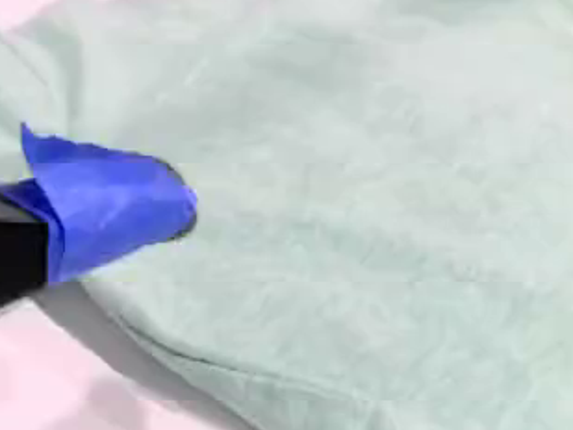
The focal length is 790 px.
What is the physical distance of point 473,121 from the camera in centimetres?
22.4

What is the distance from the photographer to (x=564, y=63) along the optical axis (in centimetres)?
24.9

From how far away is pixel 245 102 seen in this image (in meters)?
0.23

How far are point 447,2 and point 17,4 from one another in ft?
0.52

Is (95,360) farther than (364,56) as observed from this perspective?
No

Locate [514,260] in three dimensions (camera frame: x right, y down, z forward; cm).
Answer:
(4.9, 1.1, 17.5)

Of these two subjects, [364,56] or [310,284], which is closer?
[310,284]

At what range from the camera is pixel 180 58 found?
25.7 cm

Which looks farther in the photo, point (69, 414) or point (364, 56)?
point (364, 56)

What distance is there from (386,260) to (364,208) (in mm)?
22

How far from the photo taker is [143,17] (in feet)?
0.90

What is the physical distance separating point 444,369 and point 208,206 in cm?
7.3

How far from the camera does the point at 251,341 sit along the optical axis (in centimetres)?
15.7

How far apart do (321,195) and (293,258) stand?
2.7cm

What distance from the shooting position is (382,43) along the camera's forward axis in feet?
0.86

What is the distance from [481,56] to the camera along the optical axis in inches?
9.99

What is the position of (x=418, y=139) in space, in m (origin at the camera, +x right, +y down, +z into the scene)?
(0.036, -0.023, 0.218)

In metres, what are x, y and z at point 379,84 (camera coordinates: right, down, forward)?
(0.028, -0.044, 0.242)

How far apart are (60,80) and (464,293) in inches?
5.57

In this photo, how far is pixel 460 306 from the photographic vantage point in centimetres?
16.4

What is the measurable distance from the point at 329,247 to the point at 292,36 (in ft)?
0.37
